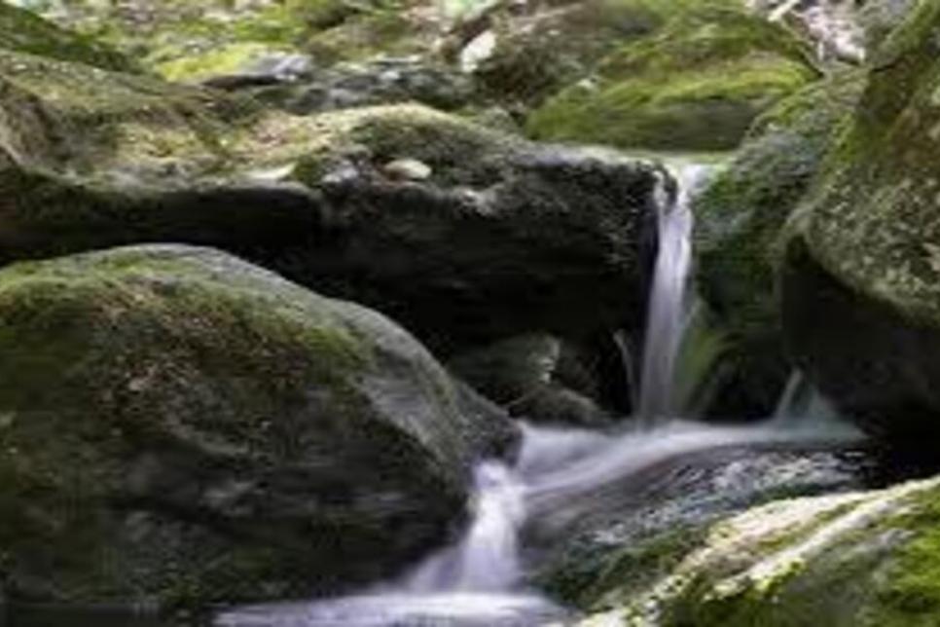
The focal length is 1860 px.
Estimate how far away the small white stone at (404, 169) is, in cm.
1099.2
